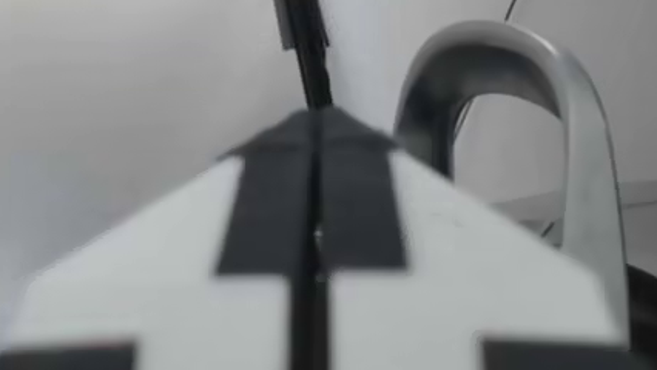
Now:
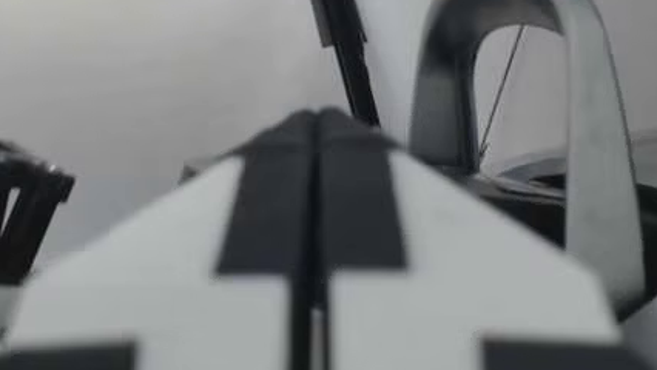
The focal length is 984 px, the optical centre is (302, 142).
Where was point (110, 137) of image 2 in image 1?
[58, 130]
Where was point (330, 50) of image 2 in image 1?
[292, 53]
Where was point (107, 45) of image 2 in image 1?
[59, 34]
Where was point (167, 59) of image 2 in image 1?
[121, 52]
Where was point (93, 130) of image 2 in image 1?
[41, 121]
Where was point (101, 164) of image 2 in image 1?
[47, 157]
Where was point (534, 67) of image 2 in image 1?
hidden
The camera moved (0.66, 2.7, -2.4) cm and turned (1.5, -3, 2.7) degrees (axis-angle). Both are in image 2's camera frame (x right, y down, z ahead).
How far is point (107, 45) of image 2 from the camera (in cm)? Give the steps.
Match in image 1: (59, 34)
Lens distortion: small
With the camera's turn undone = (59, 34) rotated by (-1.5, 3, -2.7) degrees = (109, 71)
Disparity in y = 71 - 45 = 26 px
Pixels from centre = 71 - 142 = -71 px
Depth = (focal length · move down - pixels from centre · move ahead) / disparity = (984 · 2.7 - (-71) · (-2.4)) / 26 = (2656.8 - 170.4) / 26 = 2486.4 / 26 = 95.6 cm
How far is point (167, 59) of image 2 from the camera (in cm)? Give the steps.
Match in image 1: (121, 52)
Lens distortion: small
With the camera's turn undone = (121, 52) rotated by (-1.5, 3, -2.7) degrees = (171, 86)
Disparity in y = 86 - 59 = 27 px
Pixels from centre = 86 - 142 = -56 px
Depth = (focal length · move down - pixels from centre · move ahead) / disparity = (984 · 2.7 - (-56) · (-2.4)) / 27 = (2656.8 - 134.4) / 27 = 2522.4 / 27 = 93.4 cm
